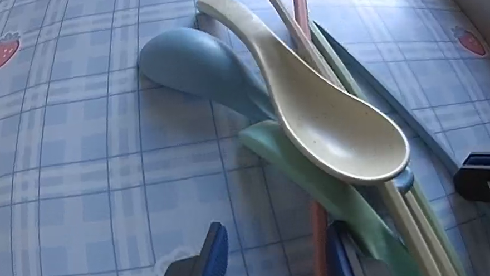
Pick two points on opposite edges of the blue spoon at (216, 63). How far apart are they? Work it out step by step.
Real size ≈ 2.7 cm
Edge pixels: (202, 97), (225, 43)
Size in the image = √((225 − 202)² + (97 − 43)²) = 59 px
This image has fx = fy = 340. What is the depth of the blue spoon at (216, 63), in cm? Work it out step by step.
Distance = focal length × real size / size in the image = 340 × 2.7 / 59 = 15.6 cm
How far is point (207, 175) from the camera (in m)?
0.145
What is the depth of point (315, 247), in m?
0.135
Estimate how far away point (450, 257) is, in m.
0.135
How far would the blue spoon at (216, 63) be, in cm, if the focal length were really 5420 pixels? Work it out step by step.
Distance = focal length × real size / size in the image = 5420 × 2.7 / 59 = 248.0 cm
